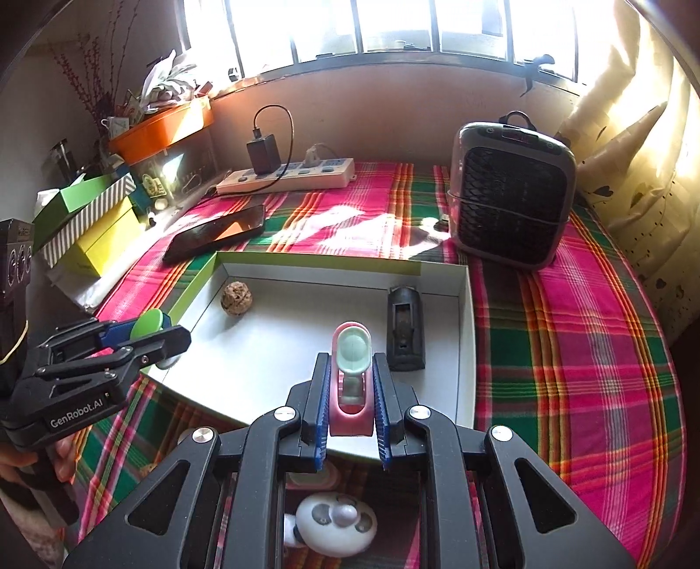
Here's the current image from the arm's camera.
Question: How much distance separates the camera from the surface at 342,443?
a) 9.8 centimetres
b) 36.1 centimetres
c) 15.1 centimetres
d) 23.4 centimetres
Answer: c)

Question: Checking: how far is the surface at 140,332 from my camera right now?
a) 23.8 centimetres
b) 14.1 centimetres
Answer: b)

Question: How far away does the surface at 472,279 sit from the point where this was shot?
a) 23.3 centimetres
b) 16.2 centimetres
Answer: a)

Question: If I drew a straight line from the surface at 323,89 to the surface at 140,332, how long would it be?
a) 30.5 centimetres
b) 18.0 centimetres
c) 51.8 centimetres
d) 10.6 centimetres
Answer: c)

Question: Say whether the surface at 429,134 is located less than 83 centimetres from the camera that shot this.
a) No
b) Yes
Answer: b)

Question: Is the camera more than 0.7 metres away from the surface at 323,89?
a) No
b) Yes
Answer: a)

